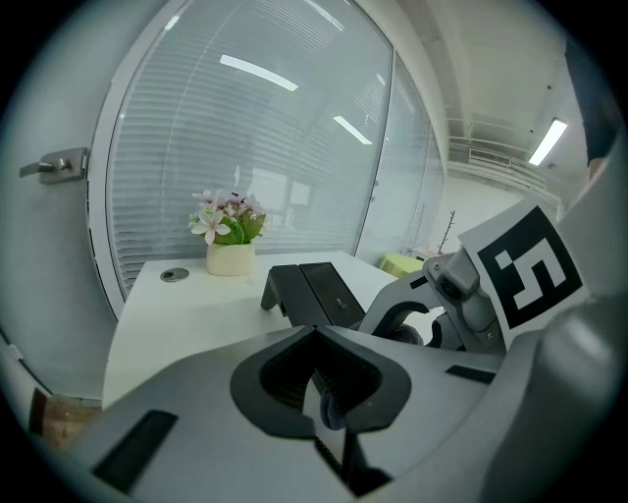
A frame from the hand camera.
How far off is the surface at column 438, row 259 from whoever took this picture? about 10.1 centimetres
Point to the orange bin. not found
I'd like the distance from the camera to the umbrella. not in this picture
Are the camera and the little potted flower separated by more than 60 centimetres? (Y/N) N
